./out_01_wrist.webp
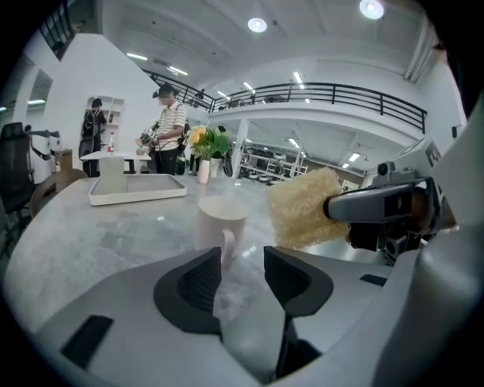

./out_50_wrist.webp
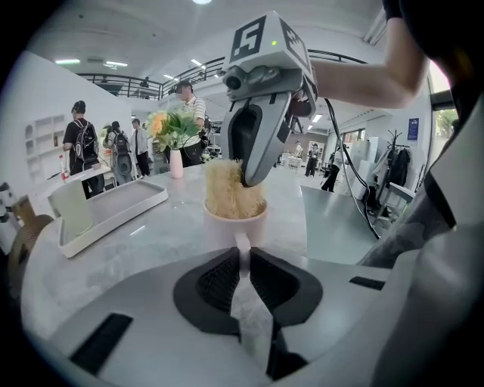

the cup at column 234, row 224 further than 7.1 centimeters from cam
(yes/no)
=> yes
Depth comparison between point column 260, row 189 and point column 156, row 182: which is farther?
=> point column 156, row 182
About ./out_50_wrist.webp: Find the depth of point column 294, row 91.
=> approximately 7.8 centimeters
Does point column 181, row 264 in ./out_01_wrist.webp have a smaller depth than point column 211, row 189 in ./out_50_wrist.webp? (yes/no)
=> yes
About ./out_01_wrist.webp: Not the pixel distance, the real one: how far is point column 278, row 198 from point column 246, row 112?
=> approximately 450.9 centimeters
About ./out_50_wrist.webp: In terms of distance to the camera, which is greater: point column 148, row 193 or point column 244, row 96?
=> point column 148, row 193
